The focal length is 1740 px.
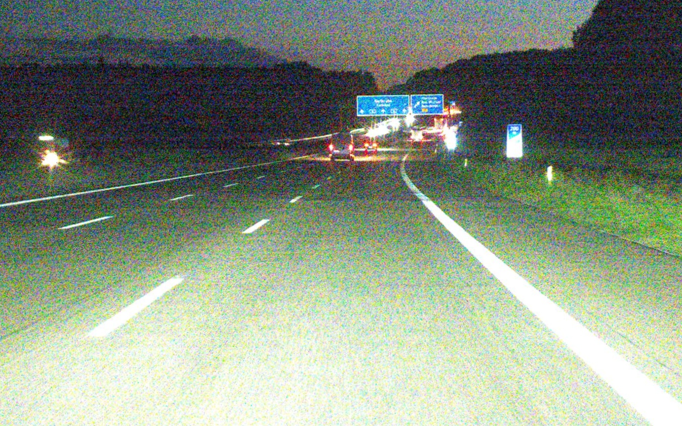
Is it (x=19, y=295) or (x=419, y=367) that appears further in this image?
(x=19, y=295)

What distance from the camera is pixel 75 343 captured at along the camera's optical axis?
1386 centimetres

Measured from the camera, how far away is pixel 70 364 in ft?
41.1

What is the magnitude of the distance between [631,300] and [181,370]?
7625 mm

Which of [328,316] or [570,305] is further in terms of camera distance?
[570,305]

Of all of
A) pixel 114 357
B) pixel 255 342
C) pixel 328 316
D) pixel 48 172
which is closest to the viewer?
pixel 114 357

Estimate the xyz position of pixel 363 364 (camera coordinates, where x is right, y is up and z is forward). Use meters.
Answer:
(0.17, -1.10, 12.78)

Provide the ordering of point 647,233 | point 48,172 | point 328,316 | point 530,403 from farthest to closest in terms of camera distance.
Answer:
point 48,172 → point 647,233 → point 328,316 → point 530,403

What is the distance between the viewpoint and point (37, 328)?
14970mm

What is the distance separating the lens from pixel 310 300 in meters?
18.2

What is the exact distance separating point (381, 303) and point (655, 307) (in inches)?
111

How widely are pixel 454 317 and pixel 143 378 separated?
526 centimetres

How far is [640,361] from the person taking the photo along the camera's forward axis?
13.2 metres

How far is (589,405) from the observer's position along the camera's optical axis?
10.8 m

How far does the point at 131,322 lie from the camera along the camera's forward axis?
1566 cm

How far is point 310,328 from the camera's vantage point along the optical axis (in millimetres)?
15283

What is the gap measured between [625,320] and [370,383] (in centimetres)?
531

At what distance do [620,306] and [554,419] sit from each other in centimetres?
768

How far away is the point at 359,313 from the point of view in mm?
16753

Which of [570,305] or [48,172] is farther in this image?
[48,172]

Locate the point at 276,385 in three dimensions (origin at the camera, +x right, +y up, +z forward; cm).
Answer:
(-43, -113, 1159)

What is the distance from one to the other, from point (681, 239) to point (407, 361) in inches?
668

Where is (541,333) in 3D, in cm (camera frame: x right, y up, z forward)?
(174, -104, 1513)
